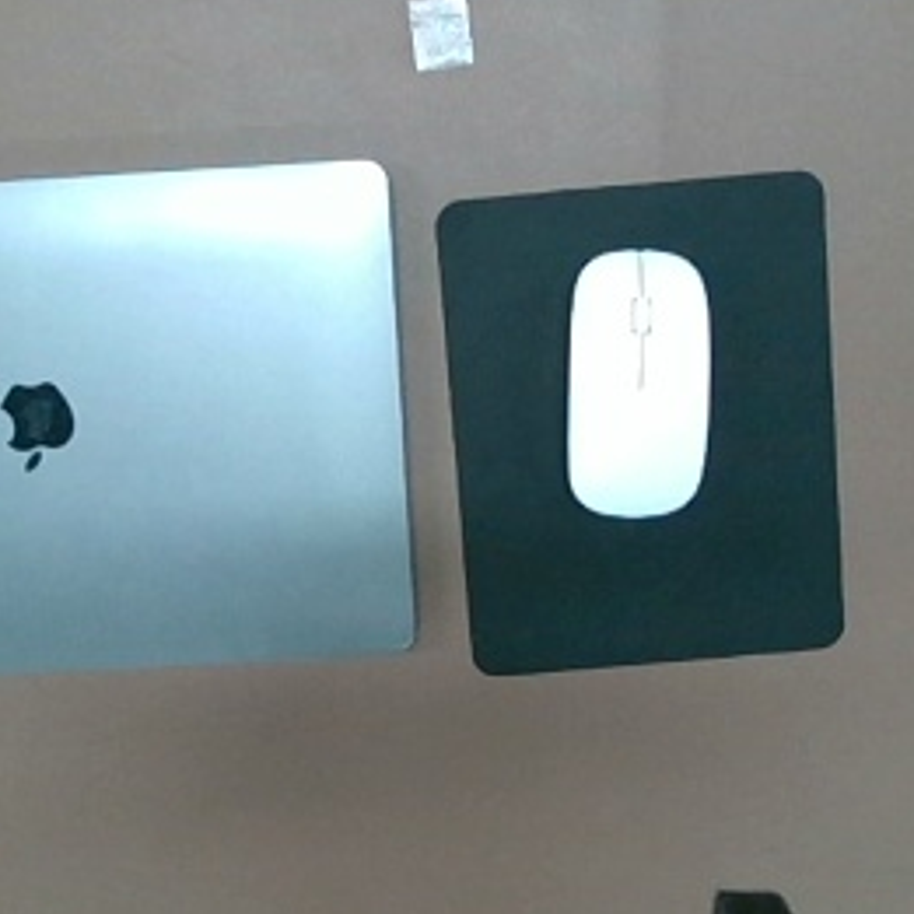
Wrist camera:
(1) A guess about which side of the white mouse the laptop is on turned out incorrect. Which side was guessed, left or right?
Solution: Right.
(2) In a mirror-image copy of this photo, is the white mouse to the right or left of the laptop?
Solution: Left.
